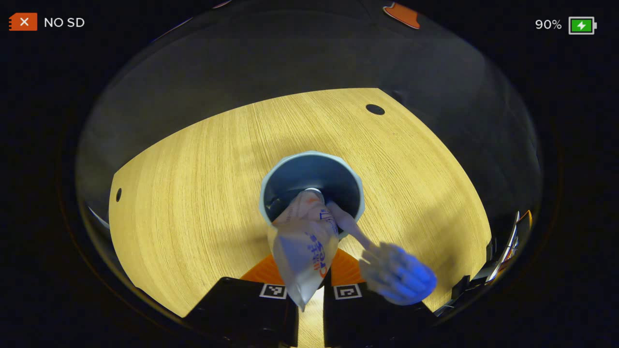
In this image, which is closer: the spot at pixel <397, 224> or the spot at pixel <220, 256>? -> The spot at pixel <220, 256>.
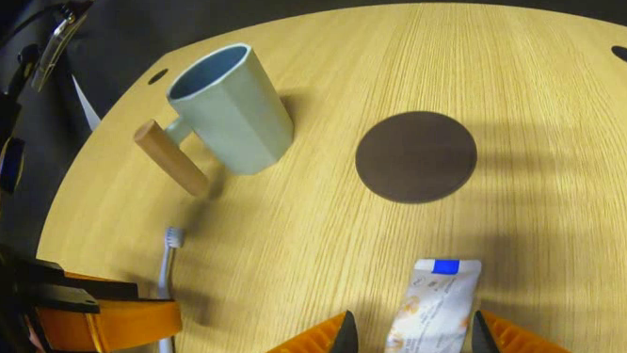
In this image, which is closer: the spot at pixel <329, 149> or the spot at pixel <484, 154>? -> The spot at pixel <484, 154>.
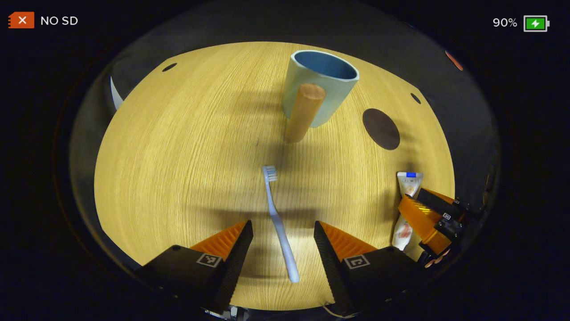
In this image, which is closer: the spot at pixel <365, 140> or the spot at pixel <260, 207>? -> The spot at pixel <260, 207>.
